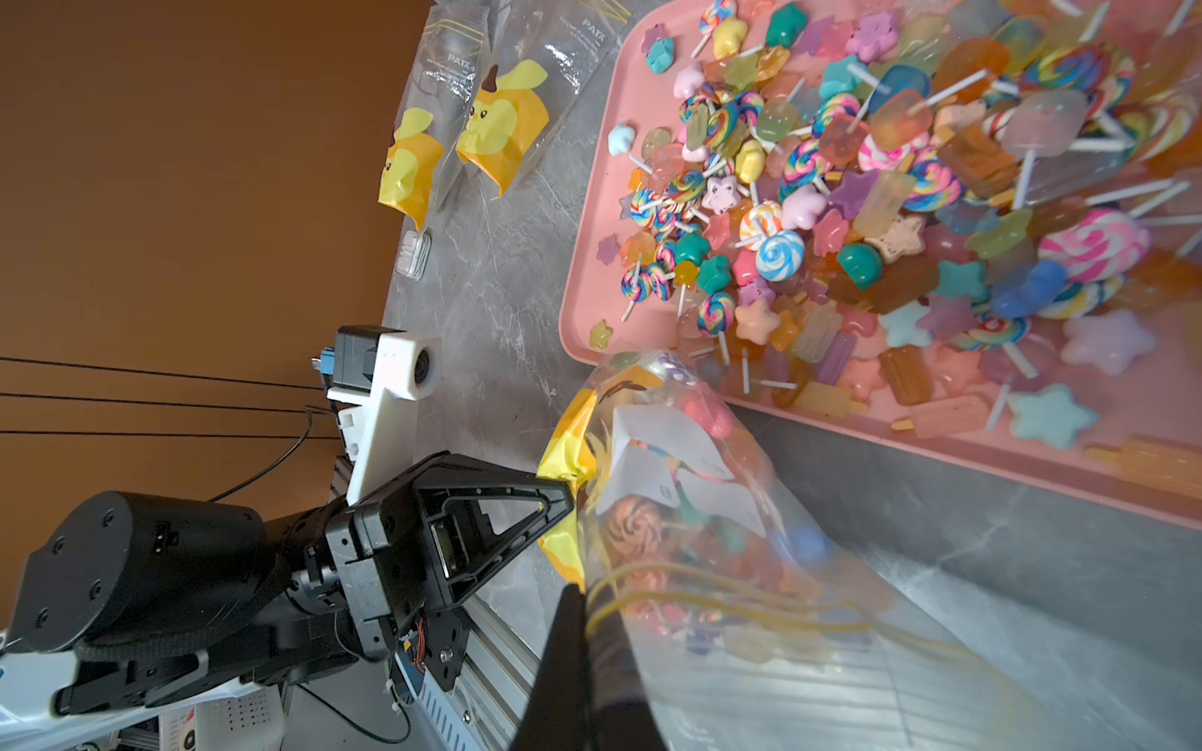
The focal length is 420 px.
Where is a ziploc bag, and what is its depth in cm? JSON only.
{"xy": [557, 35], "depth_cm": 38.3}
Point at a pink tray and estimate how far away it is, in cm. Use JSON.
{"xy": [640, 92], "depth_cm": 34.4}
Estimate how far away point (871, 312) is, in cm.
20.8
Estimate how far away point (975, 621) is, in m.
0.181
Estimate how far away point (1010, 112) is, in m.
0.167
